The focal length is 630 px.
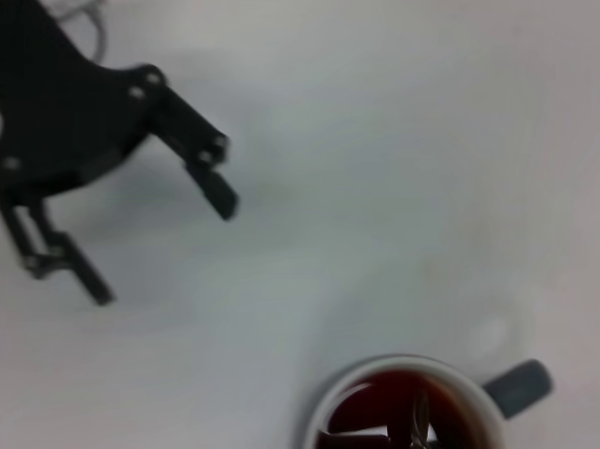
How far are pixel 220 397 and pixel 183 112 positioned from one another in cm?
14.9

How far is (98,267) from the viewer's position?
352 mm

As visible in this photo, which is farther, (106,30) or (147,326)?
(106,30)

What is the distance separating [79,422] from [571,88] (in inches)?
13.33

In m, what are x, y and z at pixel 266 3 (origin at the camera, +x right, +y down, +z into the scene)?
(-0.022, -0.144, 0.412)

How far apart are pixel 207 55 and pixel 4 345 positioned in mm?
206

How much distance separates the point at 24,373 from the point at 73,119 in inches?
6.12

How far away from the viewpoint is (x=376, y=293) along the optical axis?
343 mm

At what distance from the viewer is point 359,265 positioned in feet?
1.146

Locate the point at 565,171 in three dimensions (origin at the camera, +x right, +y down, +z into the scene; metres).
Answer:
(0.155, -0.031, 0.367)

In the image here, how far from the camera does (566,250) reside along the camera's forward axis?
350mm

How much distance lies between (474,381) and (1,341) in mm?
250

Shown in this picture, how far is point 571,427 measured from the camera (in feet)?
1.045

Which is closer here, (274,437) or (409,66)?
(274,437)

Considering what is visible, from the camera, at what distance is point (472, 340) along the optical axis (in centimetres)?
33.4

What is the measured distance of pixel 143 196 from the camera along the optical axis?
36.7 centimetres

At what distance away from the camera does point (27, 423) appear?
0.324 m

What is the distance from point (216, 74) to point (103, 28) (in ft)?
0.265

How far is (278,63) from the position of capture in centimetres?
39.6

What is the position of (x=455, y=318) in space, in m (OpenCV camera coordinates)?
(0.084, 0.051, 0.338)
